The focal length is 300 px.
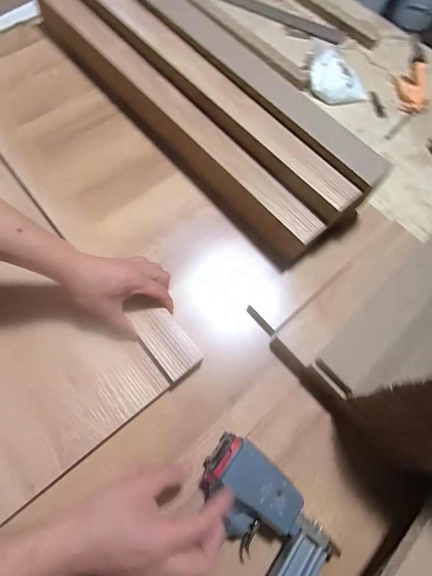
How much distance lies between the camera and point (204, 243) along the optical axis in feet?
1.635

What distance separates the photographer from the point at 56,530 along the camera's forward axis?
250mm

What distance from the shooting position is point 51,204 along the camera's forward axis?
0.482 metres

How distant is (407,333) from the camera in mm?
402

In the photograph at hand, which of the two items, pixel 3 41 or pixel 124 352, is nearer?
pixel 124 352

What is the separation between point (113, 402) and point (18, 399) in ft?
0.396

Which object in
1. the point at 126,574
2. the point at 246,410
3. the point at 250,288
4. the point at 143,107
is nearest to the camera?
the point at 126,574

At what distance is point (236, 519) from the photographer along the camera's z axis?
0.328 meters

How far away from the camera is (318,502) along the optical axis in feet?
1.227

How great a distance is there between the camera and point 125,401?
390 mm

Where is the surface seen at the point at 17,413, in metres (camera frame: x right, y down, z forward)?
(-0.254, 0.160, 0.368)

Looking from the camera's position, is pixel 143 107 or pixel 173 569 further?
pixel 143 107

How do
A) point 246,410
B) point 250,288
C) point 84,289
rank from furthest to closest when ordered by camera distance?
point 250,288, point 246,410, point 84,289

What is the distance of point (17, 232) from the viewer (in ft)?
1.026

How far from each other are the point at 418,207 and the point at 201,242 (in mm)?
413

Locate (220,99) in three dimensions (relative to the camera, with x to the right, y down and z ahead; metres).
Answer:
(0.006, -0.305, 0.490)

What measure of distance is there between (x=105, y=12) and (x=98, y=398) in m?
0.688

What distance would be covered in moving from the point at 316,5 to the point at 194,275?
75.9 cm

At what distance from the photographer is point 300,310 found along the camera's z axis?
0.446 metres

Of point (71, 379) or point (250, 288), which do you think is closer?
point (71, 379)

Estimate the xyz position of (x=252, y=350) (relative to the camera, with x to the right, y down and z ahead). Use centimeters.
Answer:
(5.3, 9.2, 44.0)

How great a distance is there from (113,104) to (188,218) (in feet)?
1.028

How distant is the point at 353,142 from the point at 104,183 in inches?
16.18
